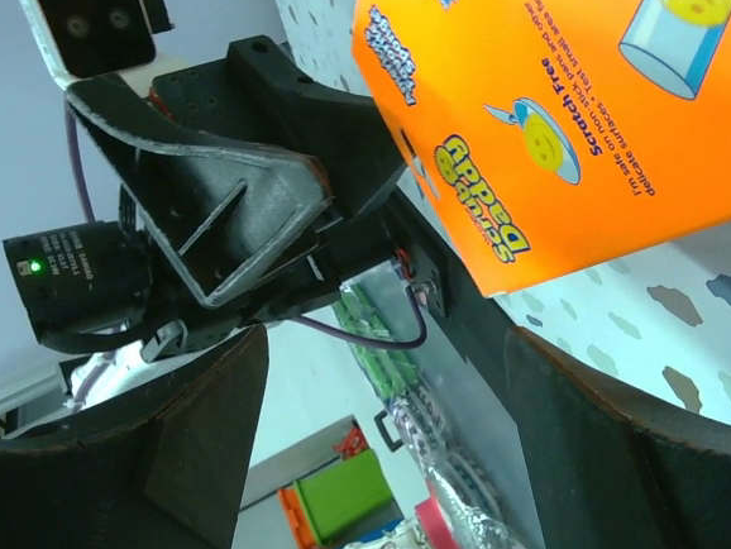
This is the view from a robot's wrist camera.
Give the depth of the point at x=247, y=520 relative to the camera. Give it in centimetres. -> 238.1 cm.
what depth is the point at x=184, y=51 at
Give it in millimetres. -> 553 mm.
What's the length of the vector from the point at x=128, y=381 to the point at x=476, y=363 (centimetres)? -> 27.5 cm.
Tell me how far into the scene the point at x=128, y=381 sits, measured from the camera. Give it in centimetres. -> 39.7 cm.
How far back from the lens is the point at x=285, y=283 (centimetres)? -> 37.9 cm.
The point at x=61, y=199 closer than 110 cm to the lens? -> Yes.
